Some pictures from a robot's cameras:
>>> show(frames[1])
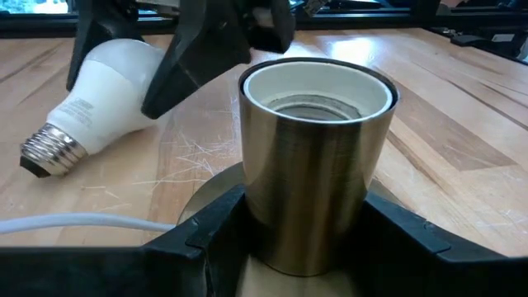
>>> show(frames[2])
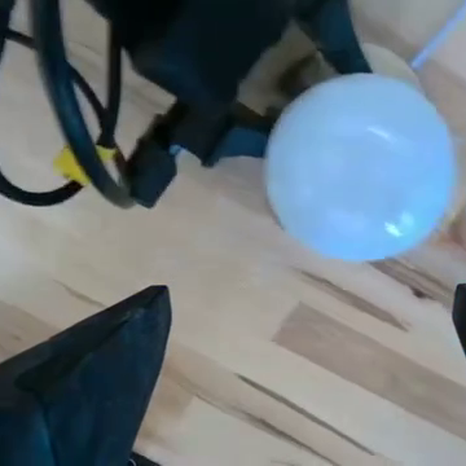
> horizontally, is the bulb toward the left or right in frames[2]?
right
